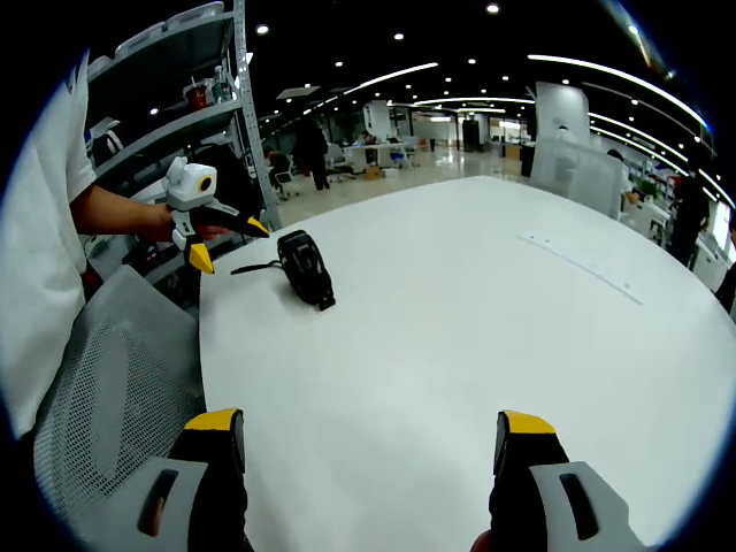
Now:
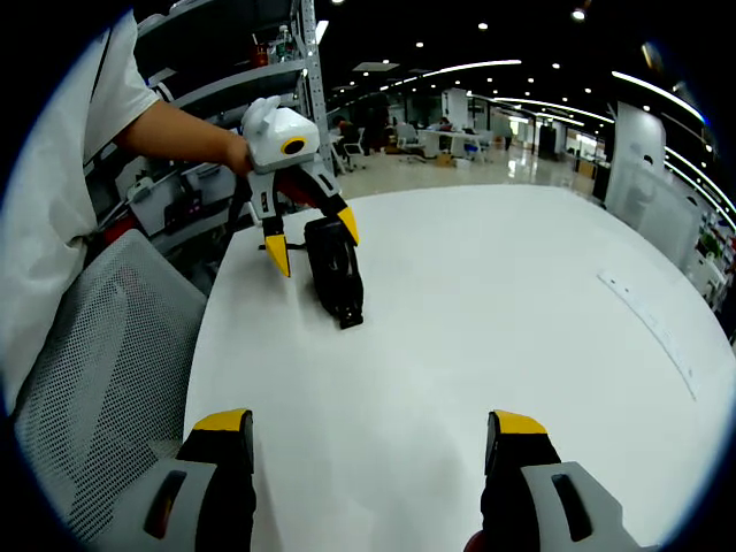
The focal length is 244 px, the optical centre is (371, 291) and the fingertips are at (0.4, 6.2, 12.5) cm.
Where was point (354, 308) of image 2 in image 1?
[327, 294]
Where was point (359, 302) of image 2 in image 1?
[330, 289]
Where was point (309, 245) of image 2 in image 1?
[283, 254]
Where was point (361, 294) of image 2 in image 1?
[330, 285]
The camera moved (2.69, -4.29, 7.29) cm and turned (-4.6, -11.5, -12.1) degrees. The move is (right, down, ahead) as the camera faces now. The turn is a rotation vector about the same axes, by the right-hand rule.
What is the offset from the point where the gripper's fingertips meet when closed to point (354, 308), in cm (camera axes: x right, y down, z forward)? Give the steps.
In image 1: (327, 294)
Lens distortion: small
With the camera's turn undone = (327, 294) rotated by (4.6, 11.5, 12.1) degrees = (378, 271)
Shift in y = 271 - 308 = -37 px
Pixels from centre = 271 - 291 = -20 px
Depth = (focal length * move down - pixels from centre * move ahead) / shift = (244 * (-4.29) - (-20) * 7.29) / (-37) = (-1046.76 - (-145.8)) / (-37) = -900.96 / (-37) = 24.4 cm
Right of the camera = (x - centre x) * depth / focal length = (354 - 371) * 24.4 / 244 = -1.7 cm
Down from the camera = (y - centre y) * depth / focal length = (308 - 291) * 24.4 / 244 = 1.7 cm
Offset = (right, down, depth) - fingertips = (-1.7, 1.7, 24.4) - (0.4, 6.2, 12.5) = (-2.1, -4.5, 11.9) cm
Would the fingertips close on that exact spot? no
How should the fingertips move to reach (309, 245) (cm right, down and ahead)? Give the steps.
In image 1: (283, 254)
Lens distortion: too large to triangulate
Estimated depth ≈ 24.8 cm
Right of the camera ≈ -6.5 cm
Down from the camera ≈ -4.8 cm
Offset = (right, down, depth) - fingertips = (-6.5, -4.8, 24.8) - (0.4, 6.2, 12.5) = (-6.9, -11.0, 12.3) cm
Would the fingertips close on that exact spot? no
